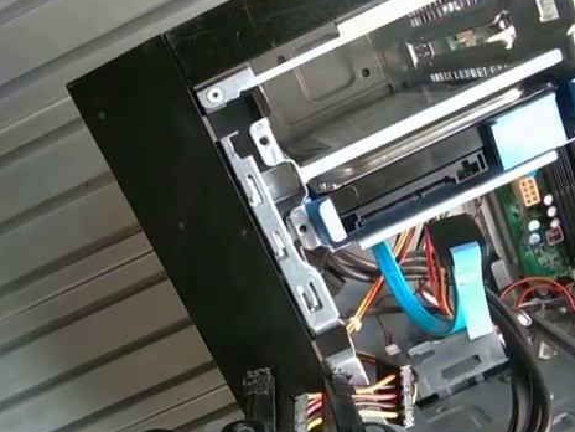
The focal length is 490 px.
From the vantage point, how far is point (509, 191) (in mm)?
346

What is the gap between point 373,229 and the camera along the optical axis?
197 mm

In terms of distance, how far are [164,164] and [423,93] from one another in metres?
0.157

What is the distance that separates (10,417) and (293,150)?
0.297 metres

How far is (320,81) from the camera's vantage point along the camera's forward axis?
1.077 ft

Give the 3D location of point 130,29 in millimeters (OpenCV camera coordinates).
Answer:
(-101, -120, 309)

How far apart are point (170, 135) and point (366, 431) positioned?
104mm

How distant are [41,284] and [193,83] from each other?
9.93 inches

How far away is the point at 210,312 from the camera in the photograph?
17.4 cm

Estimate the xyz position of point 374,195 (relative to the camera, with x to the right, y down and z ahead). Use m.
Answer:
(0.034, -0.008, 0.193)

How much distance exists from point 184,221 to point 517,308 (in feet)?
0.879

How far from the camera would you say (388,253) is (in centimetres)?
24.1

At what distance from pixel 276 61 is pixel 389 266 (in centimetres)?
12.0

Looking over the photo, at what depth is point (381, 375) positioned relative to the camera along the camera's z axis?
197 mm

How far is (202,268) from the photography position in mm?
170

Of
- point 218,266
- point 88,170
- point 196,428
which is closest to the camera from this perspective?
point 218,266

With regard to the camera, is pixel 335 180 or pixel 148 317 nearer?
pixel 335 180

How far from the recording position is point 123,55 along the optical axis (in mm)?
150

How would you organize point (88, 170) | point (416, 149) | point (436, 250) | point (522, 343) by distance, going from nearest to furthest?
point (436, 250) < point (416, 149) < point (522, 343) < point (88, 170)

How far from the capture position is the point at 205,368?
14.60 inches

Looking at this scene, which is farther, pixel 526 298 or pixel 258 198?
pixel 526 298

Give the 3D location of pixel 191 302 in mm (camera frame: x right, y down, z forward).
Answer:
(-34, 30, 172)
